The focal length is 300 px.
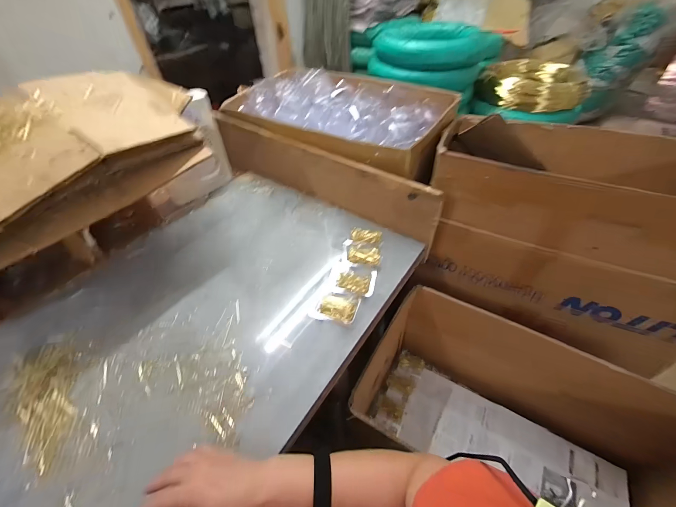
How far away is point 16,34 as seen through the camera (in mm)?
699

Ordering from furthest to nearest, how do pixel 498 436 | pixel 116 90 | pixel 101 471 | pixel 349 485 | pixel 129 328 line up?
pixel 498 436, pixel 116 90, pixel 129 328, pixel 101 471, pixel 349 485

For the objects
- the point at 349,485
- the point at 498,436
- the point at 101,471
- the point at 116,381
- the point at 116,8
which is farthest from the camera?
the point at 116,8

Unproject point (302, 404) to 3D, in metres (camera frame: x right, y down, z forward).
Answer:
(-0.058, 0.241, 0.473)

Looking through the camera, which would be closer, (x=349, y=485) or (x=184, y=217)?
(x=349, y=485)

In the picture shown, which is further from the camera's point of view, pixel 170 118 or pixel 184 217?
pixel 184 217

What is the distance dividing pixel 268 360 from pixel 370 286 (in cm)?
23.9

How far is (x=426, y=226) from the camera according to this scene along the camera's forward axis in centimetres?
68.4

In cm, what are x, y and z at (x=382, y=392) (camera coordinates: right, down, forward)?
(12.5, 39.3, 83.5)

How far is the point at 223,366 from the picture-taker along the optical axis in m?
0.509

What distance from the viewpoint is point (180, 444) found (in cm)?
43.1

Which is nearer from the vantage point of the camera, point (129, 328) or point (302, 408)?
point (302, 408)

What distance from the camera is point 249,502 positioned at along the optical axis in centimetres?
33.3

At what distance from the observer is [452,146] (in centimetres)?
87.7

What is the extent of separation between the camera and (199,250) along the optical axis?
0.706 metres

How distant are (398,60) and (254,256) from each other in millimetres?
1008

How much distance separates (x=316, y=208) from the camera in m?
0.821

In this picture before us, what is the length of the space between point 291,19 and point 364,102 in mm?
861

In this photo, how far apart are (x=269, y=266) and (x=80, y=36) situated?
0.862m

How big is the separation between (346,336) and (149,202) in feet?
2.177

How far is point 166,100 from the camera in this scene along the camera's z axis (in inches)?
25.94

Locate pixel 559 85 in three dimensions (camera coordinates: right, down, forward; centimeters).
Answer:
(91.7, -69.3, 122.0)

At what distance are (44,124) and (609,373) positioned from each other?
1129 mm
